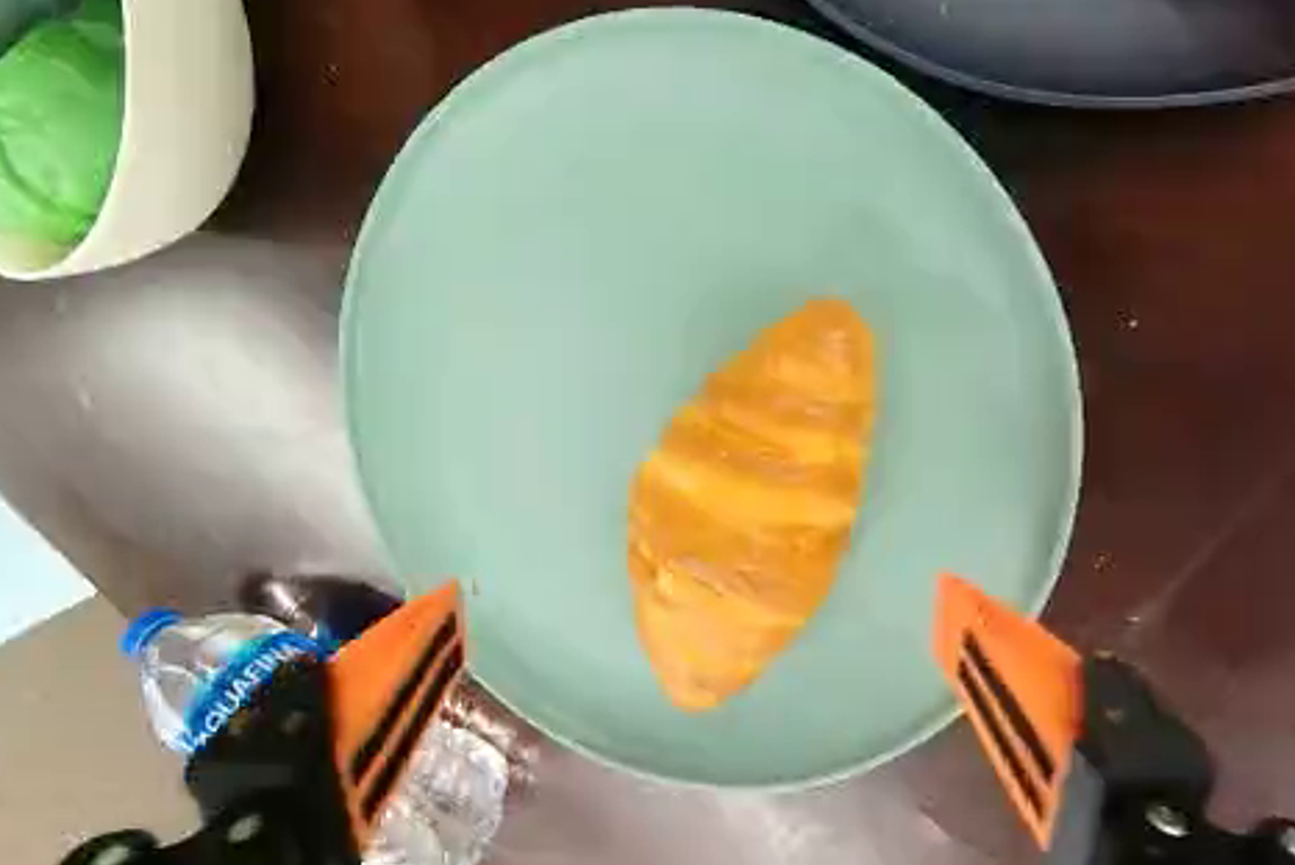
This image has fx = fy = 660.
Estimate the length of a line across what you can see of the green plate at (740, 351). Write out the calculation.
Physical size ≈ 25.2 cm
Edges: (481, 676), (933, 111)
Size in pixels = √((933 − 481)² + (676 − 111)²) = 724 px
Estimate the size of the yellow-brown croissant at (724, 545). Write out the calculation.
Physical size ≈ 13.1 cm
Edges: (658, 679), (846, 303)
Size in pixels = √((846 − 658)² + (679 − 303)²) = 420 px
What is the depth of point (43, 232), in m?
0.221
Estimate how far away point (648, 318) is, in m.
0.219
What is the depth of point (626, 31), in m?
0.189
